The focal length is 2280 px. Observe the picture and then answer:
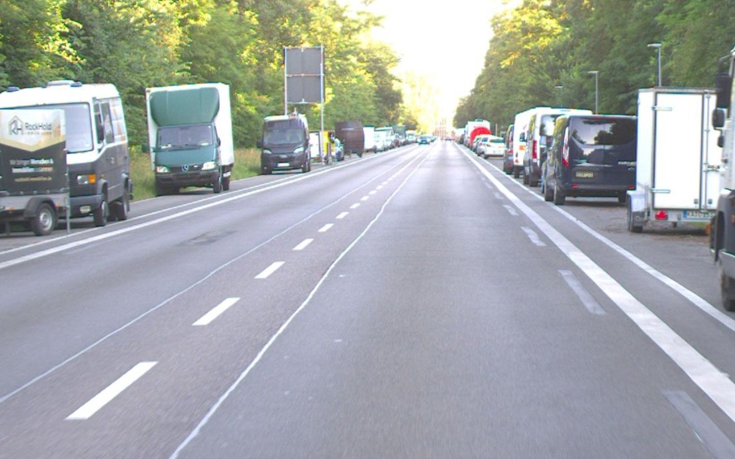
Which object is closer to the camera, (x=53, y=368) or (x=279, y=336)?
(x=53, y=368)

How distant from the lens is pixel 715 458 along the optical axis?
11.0m

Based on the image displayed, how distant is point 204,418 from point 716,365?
14.3 ft

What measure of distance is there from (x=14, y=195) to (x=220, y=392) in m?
25.0

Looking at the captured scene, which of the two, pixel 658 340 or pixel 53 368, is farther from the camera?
pixel 658 340

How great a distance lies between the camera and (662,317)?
19.5 metres

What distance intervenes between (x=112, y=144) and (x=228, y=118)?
85.0ft

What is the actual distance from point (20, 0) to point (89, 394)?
53.6 meters

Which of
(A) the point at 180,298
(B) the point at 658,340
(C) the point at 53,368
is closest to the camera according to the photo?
(C) the point at 53,368

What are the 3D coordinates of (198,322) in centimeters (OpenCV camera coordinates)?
(-141, 77, 1914)

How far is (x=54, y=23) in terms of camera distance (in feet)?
226

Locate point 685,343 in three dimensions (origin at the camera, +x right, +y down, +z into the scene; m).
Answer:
(2.38, 0.85, 17.07)

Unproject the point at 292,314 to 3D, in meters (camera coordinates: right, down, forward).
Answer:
(-0.64, 0.72, 19.78)

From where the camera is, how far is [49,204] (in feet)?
127

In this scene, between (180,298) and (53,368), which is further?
(180,298)

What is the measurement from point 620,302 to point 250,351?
5.74 m

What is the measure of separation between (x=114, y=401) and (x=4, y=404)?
0.66m

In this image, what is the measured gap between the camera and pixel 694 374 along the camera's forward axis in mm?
14728

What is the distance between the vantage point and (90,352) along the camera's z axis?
16609mm

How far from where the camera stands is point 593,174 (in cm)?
4924

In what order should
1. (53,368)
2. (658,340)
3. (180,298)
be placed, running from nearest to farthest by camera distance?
1. (53,368)
2. (658,340)
3. (180,298)

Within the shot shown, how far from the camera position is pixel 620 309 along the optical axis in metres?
20.3

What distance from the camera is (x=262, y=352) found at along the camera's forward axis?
1627 cm
